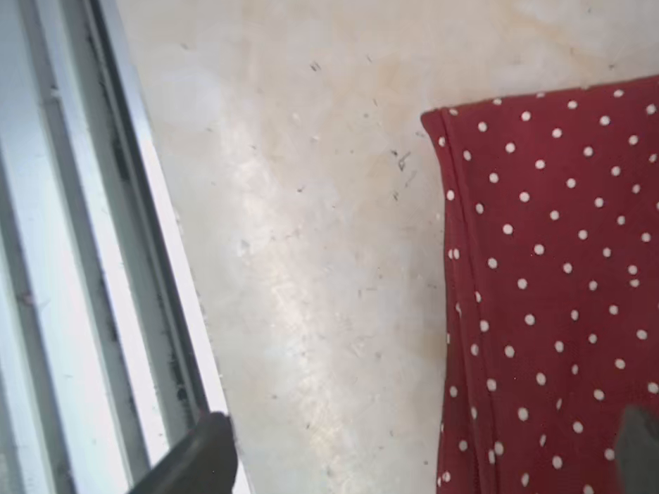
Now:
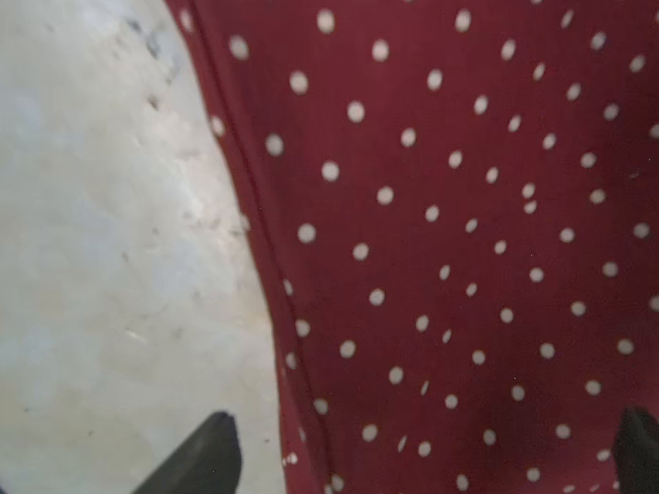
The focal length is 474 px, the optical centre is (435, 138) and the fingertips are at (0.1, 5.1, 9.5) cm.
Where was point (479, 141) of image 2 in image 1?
[597, 226]
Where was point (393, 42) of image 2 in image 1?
[547, 160]
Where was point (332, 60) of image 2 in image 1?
[513, 167]
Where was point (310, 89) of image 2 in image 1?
[499, 182]
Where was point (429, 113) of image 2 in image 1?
[566, 202]
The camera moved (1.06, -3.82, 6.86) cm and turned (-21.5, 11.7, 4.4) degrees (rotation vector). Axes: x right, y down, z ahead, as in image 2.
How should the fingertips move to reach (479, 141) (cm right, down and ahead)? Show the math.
Match in image 1: (597, 226)
Lens distortion: small, but non-square pixels can throw off triangulation
Depth ≈ 11.4 cm
Right of the camera = (x - centre x) × depth / focal length = (479 - 435) × 11.4 / 474 = 1.1 cm
Down from the camera = (y - centre y) × depth / focal length = (141 - 138) × 11.4 / 474 = 0.1 cm
Offset = (right, down, depth) - fingertips = (1.1, 0.1, 11.4) - (0.1, 5.1, 9.5) = (1.0, -5.0, 1.9) cm
Between the fingers? no
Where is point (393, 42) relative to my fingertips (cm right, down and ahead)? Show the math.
Match in image 1: (547, 160)
Lens distortion: small, but non-square pixels can throw off triangulation
Depth ≈ 10.6 cm
Right of the camera ≈ -1.0 cm
Down from the camera ≈ -2.0 cm
Offset = (right, down, depth) - fingertips = (-1.0, -2.0, 10.6) - (0.1, 5.1, 9.5) = (-1.1, -7.1, 1.1) cm
Between the fingers? no
